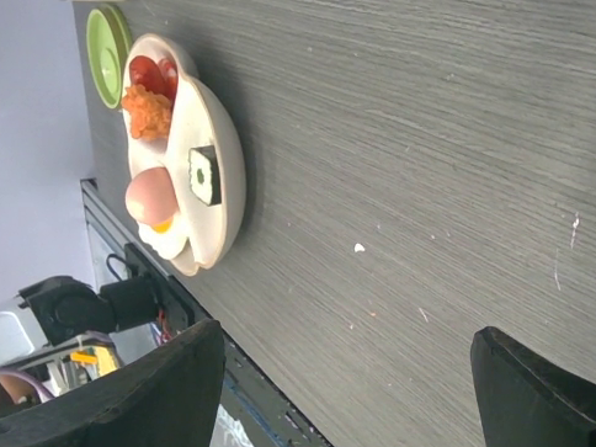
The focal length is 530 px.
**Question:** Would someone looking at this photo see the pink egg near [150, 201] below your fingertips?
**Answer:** No.

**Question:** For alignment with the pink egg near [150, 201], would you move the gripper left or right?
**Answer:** To center on the pink egg near [150, 201], the arm must translate left.

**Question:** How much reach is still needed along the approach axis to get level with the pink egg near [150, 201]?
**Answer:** The fingertips would come level with the pink egg near [150, 201] after a forward move of 27.4cm.

